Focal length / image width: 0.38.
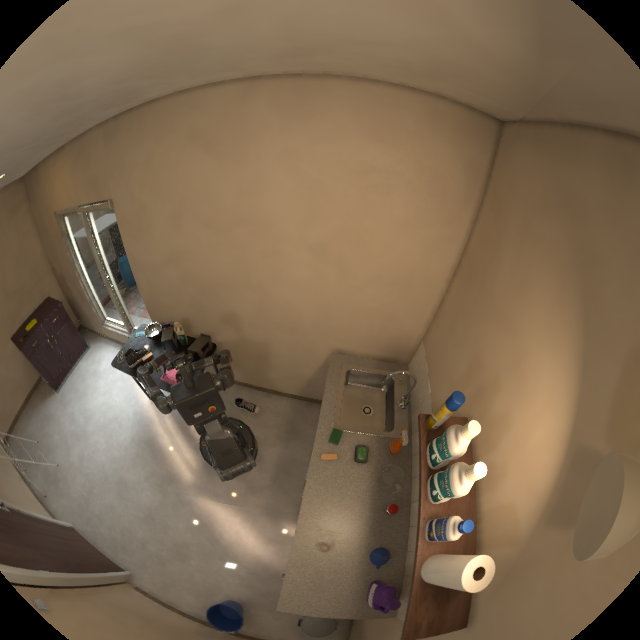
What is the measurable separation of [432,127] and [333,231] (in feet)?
2.527

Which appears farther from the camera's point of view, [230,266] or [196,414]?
[230,266]

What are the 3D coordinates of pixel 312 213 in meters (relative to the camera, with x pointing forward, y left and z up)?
(1.227, 0.040, 0.569)

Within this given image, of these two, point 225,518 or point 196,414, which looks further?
point 225,518

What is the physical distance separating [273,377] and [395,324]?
1.316 meters

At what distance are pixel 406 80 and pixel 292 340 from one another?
1.831 metres

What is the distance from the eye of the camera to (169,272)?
1666 mm

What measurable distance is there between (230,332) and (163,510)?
1.844 metres

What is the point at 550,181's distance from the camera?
0.466 metres

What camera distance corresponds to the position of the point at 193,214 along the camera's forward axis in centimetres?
131.4

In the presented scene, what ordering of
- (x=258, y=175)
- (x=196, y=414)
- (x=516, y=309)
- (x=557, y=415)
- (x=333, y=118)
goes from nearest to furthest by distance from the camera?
(x=557, y=415), (x=516, y=309), (x=333, y=118), (x=258, y=175), (x=196, y=414)

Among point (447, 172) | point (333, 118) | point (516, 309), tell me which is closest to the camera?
point (516, 309)

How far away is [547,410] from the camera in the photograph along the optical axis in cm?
44.5

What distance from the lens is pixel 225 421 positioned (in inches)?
58.35

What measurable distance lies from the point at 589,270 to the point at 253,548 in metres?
2.594

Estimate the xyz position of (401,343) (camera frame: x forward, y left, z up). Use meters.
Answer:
(1.742, -0.603, -0.174)

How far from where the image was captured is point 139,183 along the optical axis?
1176 mm

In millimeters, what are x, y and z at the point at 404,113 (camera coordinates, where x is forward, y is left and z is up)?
(794, -387, 945)

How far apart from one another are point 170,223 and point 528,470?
218.0 cm

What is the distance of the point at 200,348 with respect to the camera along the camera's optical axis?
1844 millimetres

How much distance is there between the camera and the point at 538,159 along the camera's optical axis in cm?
50.0

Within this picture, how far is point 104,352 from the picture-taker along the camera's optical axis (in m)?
2.552

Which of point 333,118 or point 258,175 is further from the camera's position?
point 258,175
